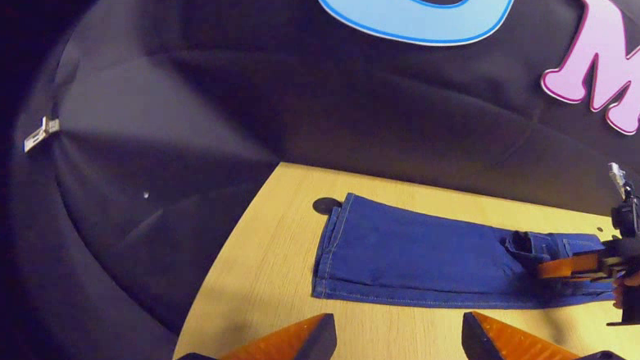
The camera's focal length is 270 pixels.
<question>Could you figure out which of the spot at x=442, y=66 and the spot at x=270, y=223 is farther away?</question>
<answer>spot at x=270, y=223</answer>
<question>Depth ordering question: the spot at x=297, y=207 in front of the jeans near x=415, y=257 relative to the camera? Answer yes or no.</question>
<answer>No</answer>
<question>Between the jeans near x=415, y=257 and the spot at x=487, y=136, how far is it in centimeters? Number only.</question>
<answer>28.1</answer>
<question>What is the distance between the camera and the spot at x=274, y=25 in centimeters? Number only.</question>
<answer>32.2</answer>
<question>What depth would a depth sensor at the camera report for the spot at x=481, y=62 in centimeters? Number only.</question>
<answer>30.6</answer>
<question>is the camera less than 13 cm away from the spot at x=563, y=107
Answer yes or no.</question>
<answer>No</answer>
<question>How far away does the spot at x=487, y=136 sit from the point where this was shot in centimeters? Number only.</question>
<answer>39.9</answer>
